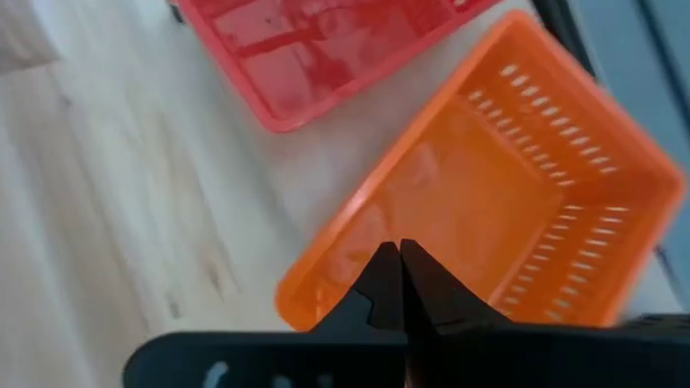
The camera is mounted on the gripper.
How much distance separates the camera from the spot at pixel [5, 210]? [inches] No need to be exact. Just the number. 8
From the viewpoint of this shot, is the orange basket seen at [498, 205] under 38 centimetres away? yes
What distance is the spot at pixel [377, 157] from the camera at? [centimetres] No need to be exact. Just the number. 25
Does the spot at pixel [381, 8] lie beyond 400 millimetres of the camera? no
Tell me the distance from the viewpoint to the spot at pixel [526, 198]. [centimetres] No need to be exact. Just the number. 26
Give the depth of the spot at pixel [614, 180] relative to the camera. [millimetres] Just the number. 229
